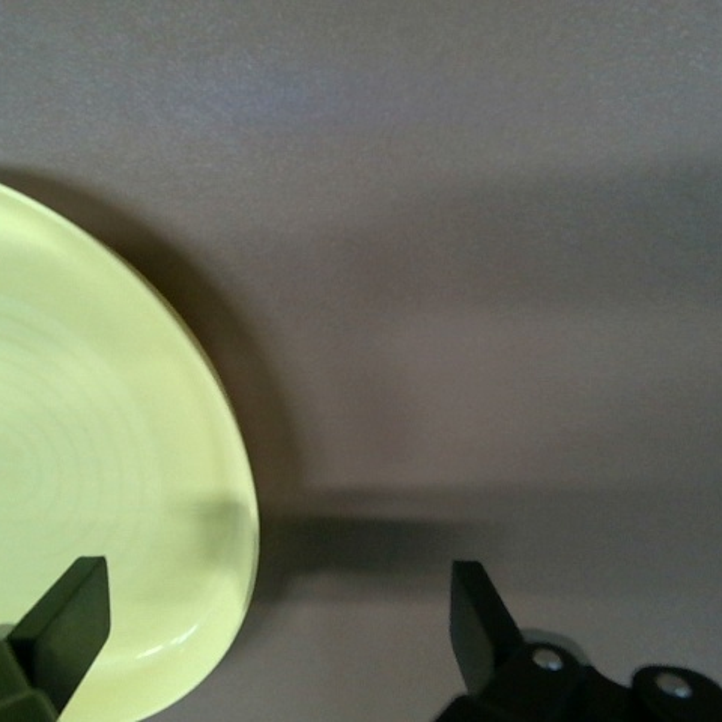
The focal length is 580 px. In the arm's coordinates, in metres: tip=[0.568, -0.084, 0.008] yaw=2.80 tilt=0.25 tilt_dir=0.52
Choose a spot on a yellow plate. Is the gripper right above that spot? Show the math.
Yellow plate: pixel (38, 420)
Where the gripper would land: (294, 548)
Gap right in the picture ≈ -0.074 m
Gap up in the picture ≈ 0.039 m
Picture right, in the arm's axes = (cos(yaw), sin(yaw)) = (cos(2.80), sin(2.80)) = (-0.942, 0.335)
Picture up, in the arm's axes = (-sin(yaw), cos(yaw)) = (-0.335, -0.942)
Move = gap right * picture right + gap up * picture up = -0.074 * (-0.942, 0.335) + 0.039 * (-0.335, -0.942) = (0.057, -0.062) m
Target = tip + move = (0.568, -0.084) + (0.057, -0.062) = (0.625, -0.146) m
Length of the move = sqrt(0.057^2 + (-0.062)^2) = 0.084 m
Lined up (within 0.02 m)? 0.084 >= 0.02, so no
